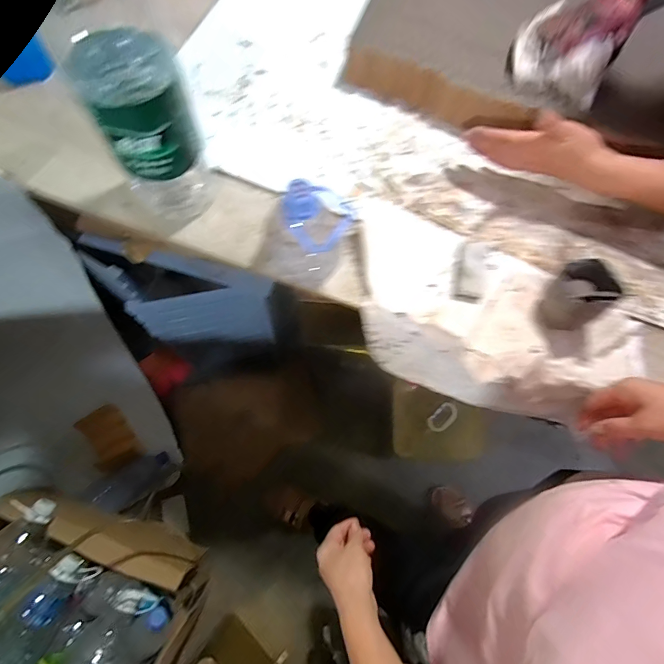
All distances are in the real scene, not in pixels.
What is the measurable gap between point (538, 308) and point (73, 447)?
47.56 inches

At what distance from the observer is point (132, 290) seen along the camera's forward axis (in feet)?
2.79

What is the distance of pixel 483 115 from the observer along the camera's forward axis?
556 mm

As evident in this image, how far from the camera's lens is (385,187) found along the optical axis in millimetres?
537

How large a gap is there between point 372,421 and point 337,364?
209 millimetres

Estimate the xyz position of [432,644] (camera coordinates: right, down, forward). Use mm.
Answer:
(125, 387, 482)

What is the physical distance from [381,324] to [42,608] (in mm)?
738

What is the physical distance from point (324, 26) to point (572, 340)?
632mm

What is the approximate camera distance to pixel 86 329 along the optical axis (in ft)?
3.36

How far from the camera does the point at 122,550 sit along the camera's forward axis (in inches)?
29.65

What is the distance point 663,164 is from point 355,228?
0.37 m

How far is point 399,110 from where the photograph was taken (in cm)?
58.9

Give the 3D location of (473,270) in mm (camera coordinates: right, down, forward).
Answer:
(175, -77, 482)

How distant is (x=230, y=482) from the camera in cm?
121.9

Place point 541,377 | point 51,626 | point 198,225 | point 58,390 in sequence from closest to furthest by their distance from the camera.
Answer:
point 541,377, point 198,225, point 51,626, point 58,390

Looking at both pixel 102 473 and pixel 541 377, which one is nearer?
pixel 541 377

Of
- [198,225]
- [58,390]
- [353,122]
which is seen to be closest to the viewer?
[198,225]

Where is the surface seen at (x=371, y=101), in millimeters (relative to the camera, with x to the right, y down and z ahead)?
(59, -351, 591)

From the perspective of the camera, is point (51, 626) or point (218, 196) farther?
point (51, 626)

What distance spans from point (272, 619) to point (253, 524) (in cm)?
25.9

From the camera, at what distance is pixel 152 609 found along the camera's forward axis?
2.190 feet

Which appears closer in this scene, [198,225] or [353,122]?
[198,225]

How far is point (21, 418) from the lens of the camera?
1009mm
